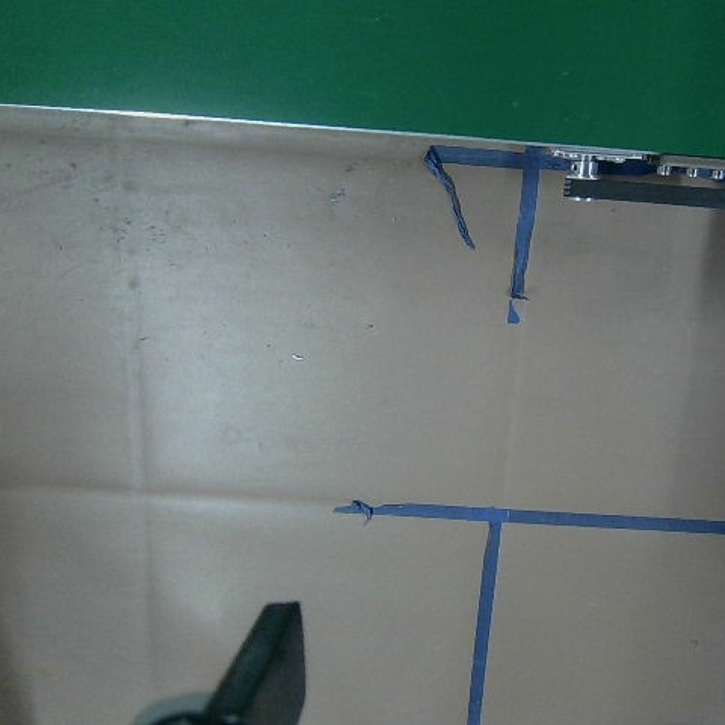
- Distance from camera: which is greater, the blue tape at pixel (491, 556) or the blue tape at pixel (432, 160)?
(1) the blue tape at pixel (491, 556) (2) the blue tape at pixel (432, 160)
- 1
